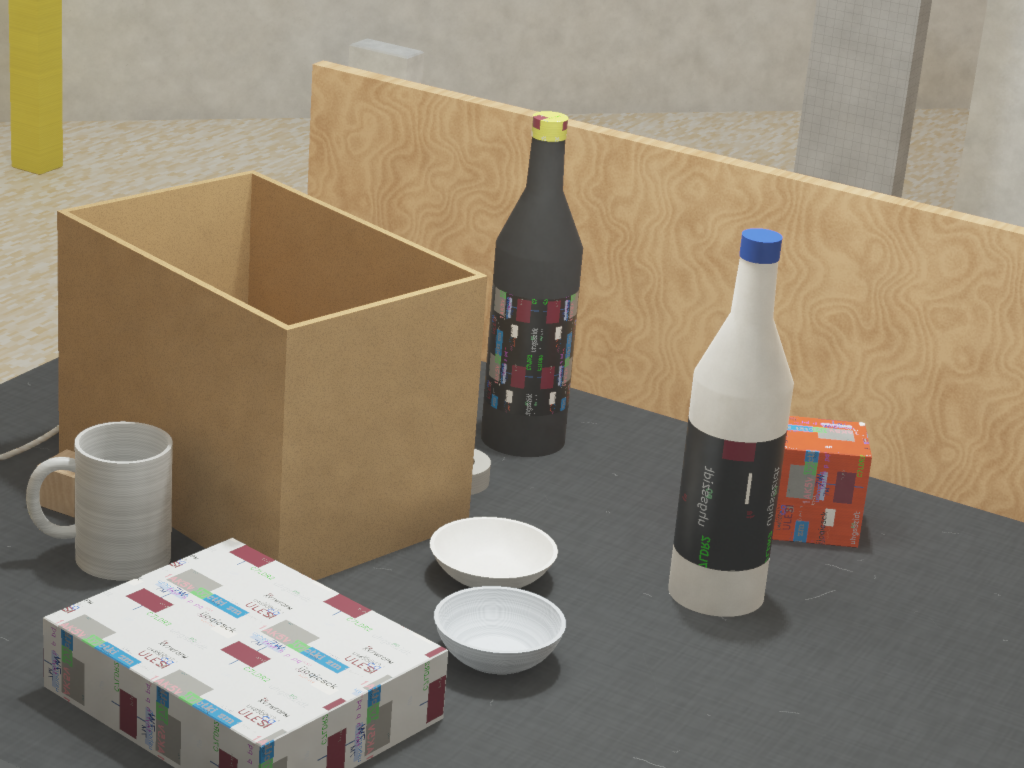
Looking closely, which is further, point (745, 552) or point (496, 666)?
point (745, 552)

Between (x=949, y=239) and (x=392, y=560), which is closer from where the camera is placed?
(x=392, y=560)

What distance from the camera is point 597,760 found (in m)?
1.507

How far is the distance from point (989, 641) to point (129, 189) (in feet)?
11.163

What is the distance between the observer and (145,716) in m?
1.466

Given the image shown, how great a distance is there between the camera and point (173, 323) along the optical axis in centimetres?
169.9

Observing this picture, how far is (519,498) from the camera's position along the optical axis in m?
1.863

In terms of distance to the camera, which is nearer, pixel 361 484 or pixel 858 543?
pixel 361 484

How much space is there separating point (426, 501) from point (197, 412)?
20.0cm

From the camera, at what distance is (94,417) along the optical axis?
5.963ft

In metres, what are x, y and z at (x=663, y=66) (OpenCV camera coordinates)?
(0.388, -0.813, 5.617)

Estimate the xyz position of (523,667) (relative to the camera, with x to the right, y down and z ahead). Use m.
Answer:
(0.008, 0.204, 1.582)

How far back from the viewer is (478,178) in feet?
7.448

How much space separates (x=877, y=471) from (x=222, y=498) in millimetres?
731

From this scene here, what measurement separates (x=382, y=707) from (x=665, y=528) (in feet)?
1.397

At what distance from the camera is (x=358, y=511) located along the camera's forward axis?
67.47 inches

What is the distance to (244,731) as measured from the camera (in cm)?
140.4
